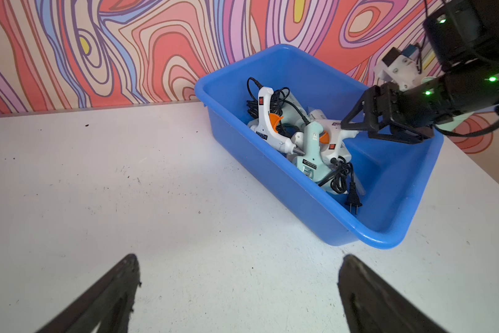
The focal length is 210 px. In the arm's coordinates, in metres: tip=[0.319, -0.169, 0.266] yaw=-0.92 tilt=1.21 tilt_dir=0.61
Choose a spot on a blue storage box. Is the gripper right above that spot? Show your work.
Blue storage box: pixel (277, 188)
Where the gripper would land: (217, 322)
Gap right in the image ≈ 0.095 m
Gap up in the image ≈ 0.176 m
Image right, in the arm's axes = (cos(yaw), sin(yaw)) = (cos(-0.92), sin(-0.92)) = (0.606, -0.796)
Image up, in the arm's axes = (-sin(yaw), cos(yaw)) = (0.796, 0.606)
Move = gap right × image right + gap up × image up = 0.095 × (0.606, -0.796) + 0.176 × (0.796, 0.606) = (0.198, 0.031) m
Goal = tip + move = (0.319, -0.169) + (0.198, 0.031) = (0.517, -0.138) m
Length of the move = √(0.198² + 0.031²) = 0.200 m
Lined up (within 0.02 m)? 0.200 ≥ 0.02, so no
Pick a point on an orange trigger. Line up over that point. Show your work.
Orange trigger: pixel (325, 139)
Where the gripper would land: (217, 322)
Gap right in the image ≈ 0.200 m
Gap up in the image ≈ 0.275 m
Image right, in the arm's axes = (cos(yaw), sin(yaw)) = (cos(-0.92), sin(-0.92)) = (0.606, -0.796)
Image up, in the arm's axes = (-sin(yaw), cos(yaw)) = (0.796, 0.606)
Move = gap right × image right + gap up × image up = 0.200 × (0.606, -0.796) + 0.275 × (0.796, 0.606) = (0.340, 0.007) m
Goal = tip + move = (0.319, -0.169) + (0.340, 0.007) = (0.659, -0.162) m
Length of the move = √(0.340² + 0.007²) = 0.340 m
Already lined up (within 0.02 m)? 0.340 ≥ 0.02, so no
